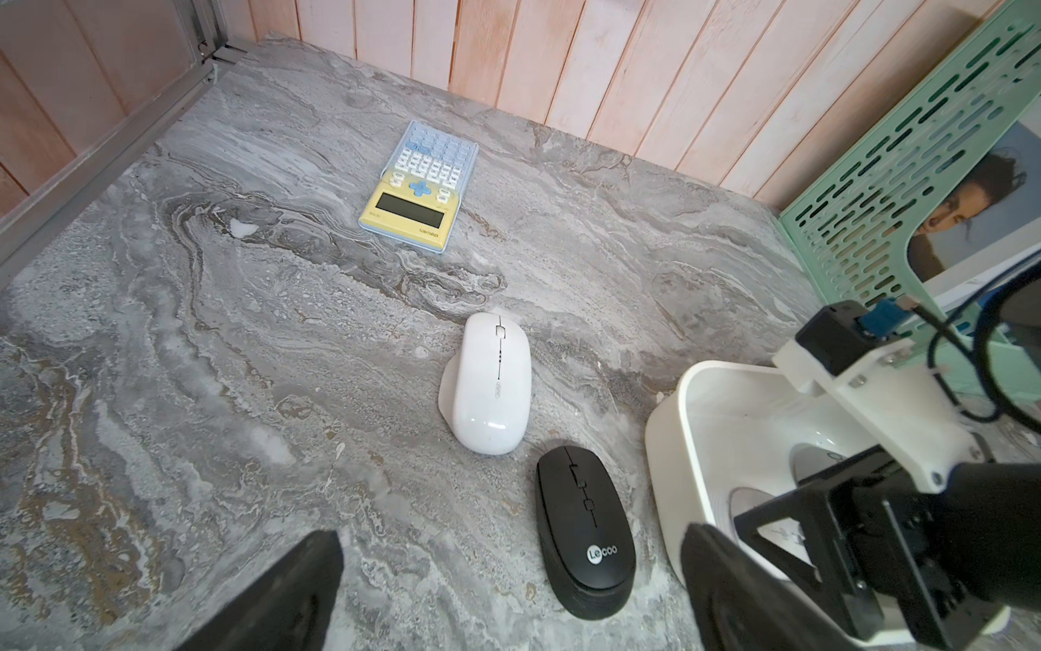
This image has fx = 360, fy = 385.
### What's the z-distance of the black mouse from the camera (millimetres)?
227 millimeters

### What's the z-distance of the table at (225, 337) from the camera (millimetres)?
254 millimeters

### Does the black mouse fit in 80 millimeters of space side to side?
yes

